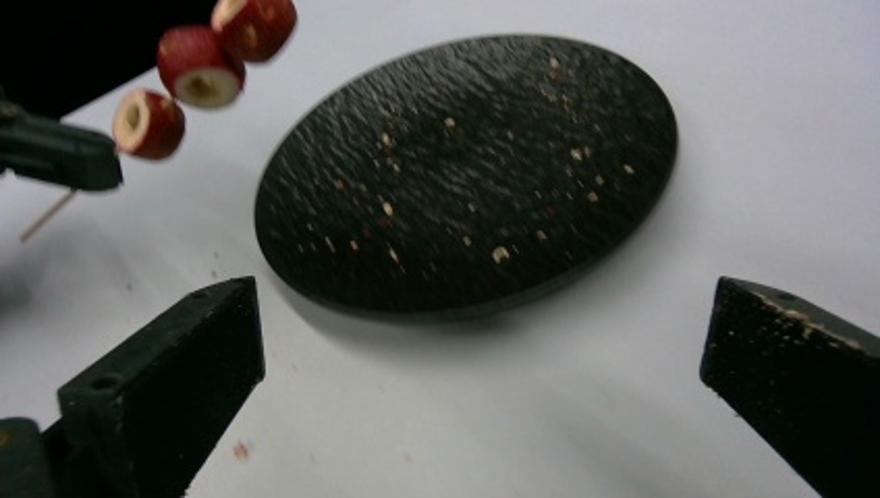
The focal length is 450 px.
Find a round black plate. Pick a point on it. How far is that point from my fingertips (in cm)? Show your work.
Where the fingertips would meet: pixel (474, 274), depth ~ 11.2 cm
Round black plate: pixel (468, 173), depth ~ 22.9 cm
Forward = object depth - fingertip depth = 22.9 - 11.2 = 11.7 cm
Right of the fingertips ~ 0.6 cm
Down from the fingertips ~ -4.5 cm
Distance = sqrt(forward**2 + right**2 + down**2) = sqrt(11.7**2 + 0.6**2 + (-4.5)**2) = 12.5 cm
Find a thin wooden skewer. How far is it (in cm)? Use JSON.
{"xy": [59, 204], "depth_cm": 33.7}
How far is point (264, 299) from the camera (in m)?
0.22
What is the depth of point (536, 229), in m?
0.19
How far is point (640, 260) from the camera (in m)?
0.19
